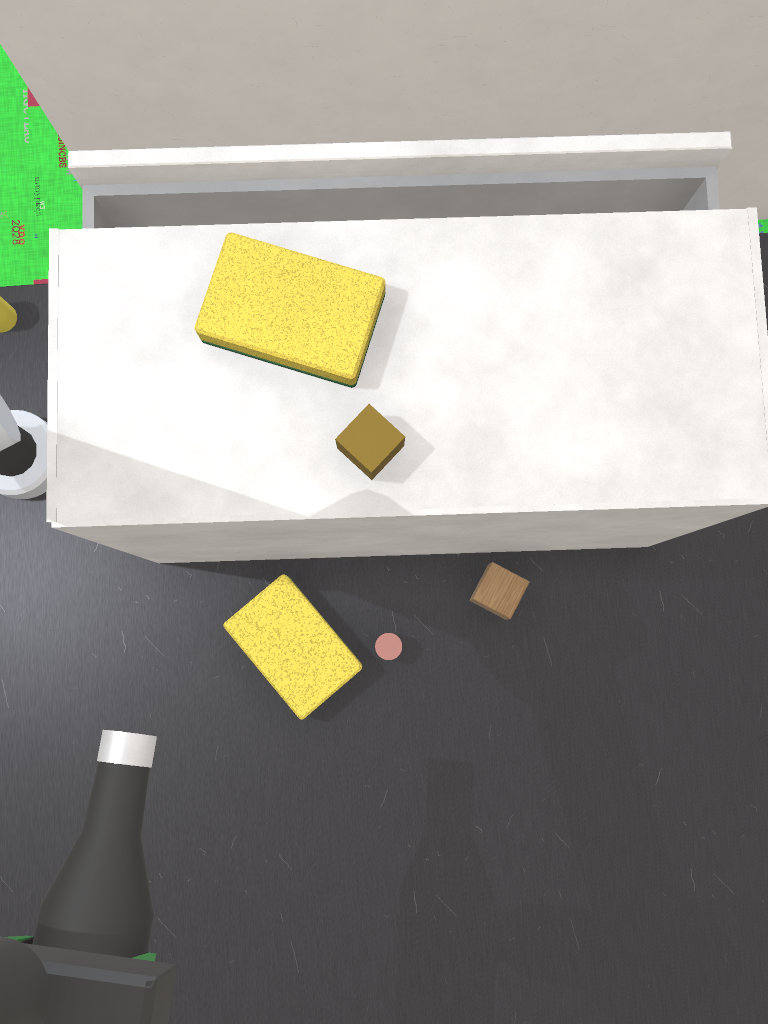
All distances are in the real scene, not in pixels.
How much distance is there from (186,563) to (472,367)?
40.2 cm

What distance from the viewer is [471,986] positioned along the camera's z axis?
87.9 cm

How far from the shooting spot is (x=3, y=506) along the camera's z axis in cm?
93.1

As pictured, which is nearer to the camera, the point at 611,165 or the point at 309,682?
the point at 611,165

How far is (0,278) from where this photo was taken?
1793mm

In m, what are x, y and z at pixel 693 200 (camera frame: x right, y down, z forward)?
(0.225, -0.226, 0.718)

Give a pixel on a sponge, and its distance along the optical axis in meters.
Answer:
(293, 646), 0.875 meters

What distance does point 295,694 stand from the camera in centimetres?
87.0

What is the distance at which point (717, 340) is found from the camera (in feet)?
2.10

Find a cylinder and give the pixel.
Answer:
[388,646]

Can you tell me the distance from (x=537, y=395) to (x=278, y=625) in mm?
356

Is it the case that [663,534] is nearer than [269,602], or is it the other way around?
[663,534]

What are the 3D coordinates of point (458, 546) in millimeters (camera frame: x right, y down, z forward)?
(64, 30, 855)

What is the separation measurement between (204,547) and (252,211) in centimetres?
26.0

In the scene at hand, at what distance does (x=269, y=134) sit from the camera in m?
1.38

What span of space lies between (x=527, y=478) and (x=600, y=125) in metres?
0.98

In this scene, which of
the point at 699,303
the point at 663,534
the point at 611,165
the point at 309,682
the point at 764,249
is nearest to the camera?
the point at 699,303

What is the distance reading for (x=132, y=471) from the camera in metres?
0.63

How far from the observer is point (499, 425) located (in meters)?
0.63
